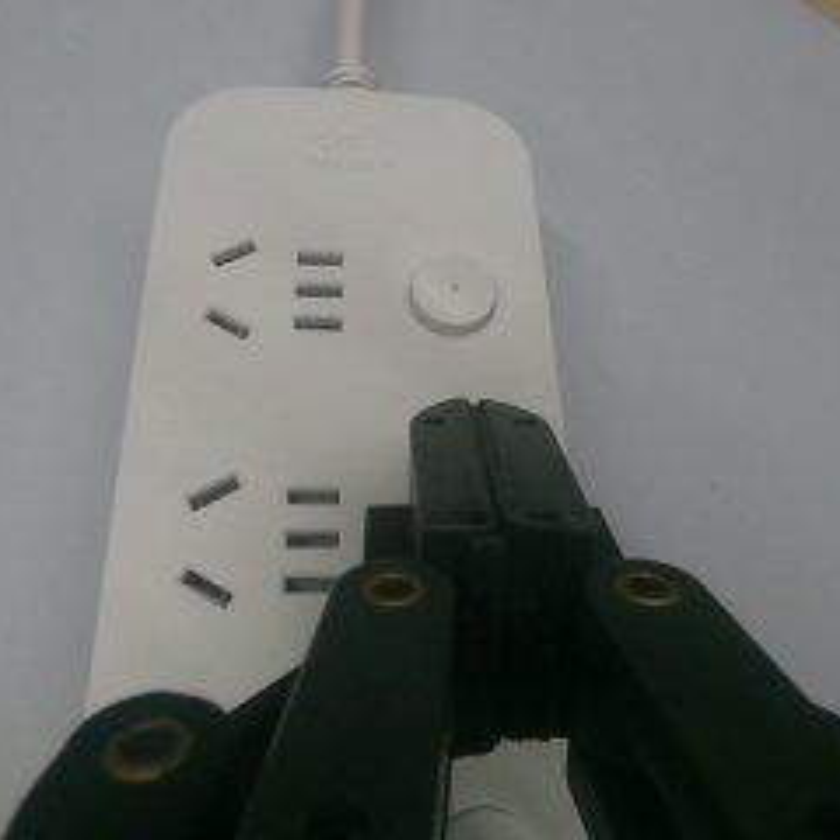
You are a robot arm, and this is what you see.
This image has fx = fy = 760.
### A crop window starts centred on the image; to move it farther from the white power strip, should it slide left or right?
right

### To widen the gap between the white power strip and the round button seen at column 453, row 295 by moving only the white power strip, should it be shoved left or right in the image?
left

